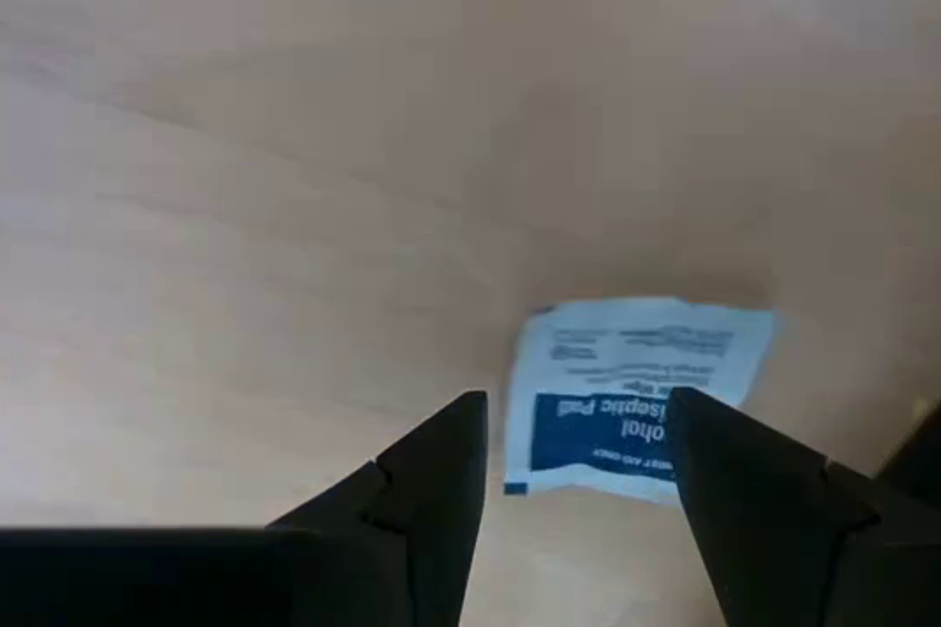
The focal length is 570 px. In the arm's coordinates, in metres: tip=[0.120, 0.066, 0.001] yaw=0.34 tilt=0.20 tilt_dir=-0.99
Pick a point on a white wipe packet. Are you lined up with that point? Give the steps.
White wipe packet: pixel (614, 351)
Spot straight below the gripper: (567, 374)
Offset right in the picture ≈ 0.010 m
Offset up in the picture ≈ 0.006 m
Picture right, in the arm's axes = (cos(yaw), sin(yaw)) = (cos(0.34), sin(0.34)) = (0.943, 0.333)
Picture up, in the arm's axes = (-sin(yaw), cos(yaw)) = (-0.333, 0.943)
Move = offset right * picture right + offset up * picture up = 0.010 * (0.943, 0.333) + 0.006 * (-0.333, 0.943) = (0.007, 0.009) m
Goal = tip + move = (0.120, 0.066) + (0.007, 0.009) = (0.127, 0.075) m
Length of the move = sqrt(0.007^2 + 0.009^2) = 0.011 m
Lined up (within 0.02 m)? 0.011 < 0.02, so yes
